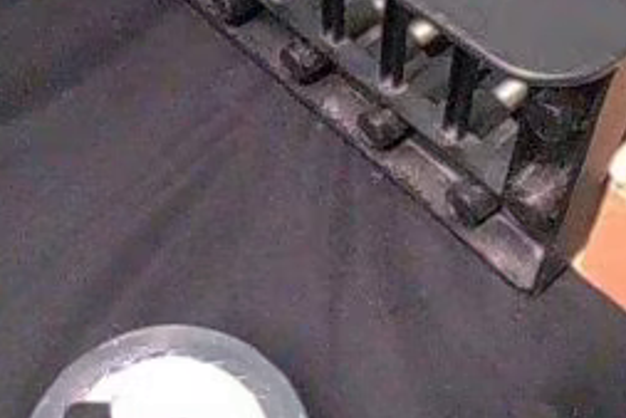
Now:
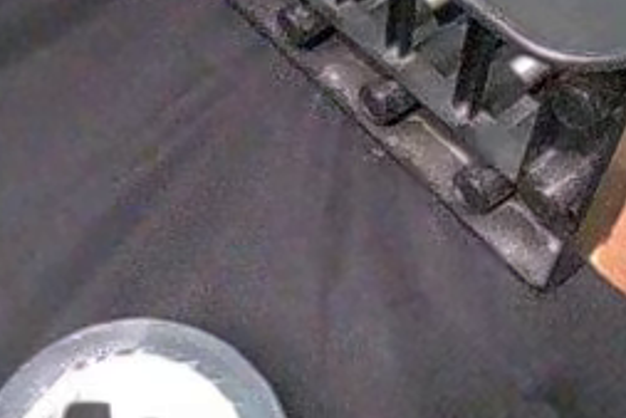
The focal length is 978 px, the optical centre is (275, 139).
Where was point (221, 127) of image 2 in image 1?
[233, 156]
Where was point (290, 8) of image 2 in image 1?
[292, 47]
